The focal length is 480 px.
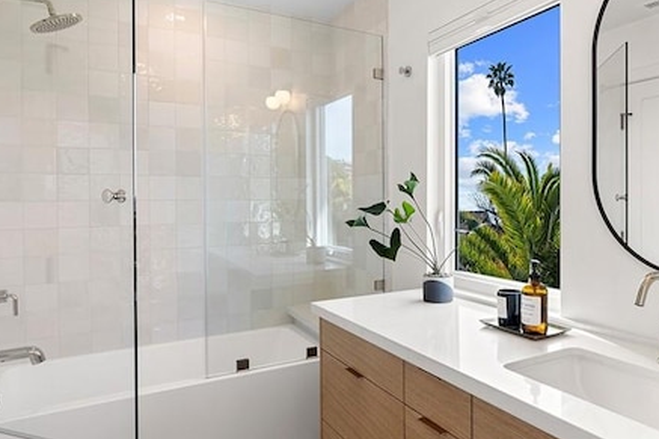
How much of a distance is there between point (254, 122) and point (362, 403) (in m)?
1.59

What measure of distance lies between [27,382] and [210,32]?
1807 mm

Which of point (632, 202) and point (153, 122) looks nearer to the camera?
point (632, 202)

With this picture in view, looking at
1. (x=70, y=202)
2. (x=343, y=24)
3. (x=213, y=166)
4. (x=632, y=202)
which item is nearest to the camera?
(x=632, y=202)

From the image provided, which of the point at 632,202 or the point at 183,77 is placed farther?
the point at 183,77

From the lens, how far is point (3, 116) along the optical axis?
82.4 inches

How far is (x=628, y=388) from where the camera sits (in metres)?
1.16

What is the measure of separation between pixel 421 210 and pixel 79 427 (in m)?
1.70

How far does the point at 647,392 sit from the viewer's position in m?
1.11

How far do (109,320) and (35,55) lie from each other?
1.13 meters

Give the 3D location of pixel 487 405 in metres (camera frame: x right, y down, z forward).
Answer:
(0.37, 0.43, 1.09)

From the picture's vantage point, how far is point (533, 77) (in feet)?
6.58

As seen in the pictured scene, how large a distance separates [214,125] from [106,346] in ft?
3.78

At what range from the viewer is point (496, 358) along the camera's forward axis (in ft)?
4.06

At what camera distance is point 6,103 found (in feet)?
6.85

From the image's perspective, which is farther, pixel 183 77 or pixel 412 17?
pixel 183 77

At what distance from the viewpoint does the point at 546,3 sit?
5.36 feet

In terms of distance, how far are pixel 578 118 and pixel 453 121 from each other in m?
0.86

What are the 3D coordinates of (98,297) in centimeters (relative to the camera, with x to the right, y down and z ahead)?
(-98, 34, 223)

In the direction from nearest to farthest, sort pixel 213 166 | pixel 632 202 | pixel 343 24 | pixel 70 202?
pixel 632 202 → pixel 70 202 → pixel 213 166 → pixel 343 24

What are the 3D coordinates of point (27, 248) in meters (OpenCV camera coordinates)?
(-1.24, 0.12, 2.19)

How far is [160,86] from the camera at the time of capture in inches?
116

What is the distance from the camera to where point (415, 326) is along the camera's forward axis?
1586 mm
